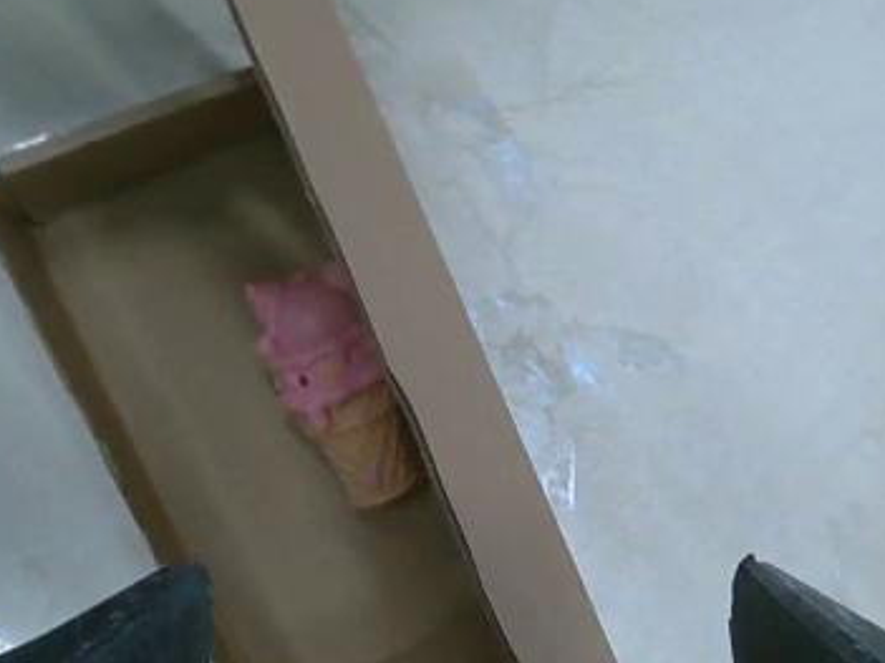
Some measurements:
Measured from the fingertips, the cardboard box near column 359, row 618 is 18 cm away.
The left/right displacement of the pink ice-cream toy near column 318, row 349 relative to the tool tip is 4 cm left.
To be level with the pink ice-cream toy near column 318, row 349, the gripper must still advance 13 cm.
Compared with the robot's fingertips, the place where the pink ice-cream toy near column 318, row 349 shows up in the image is higher.
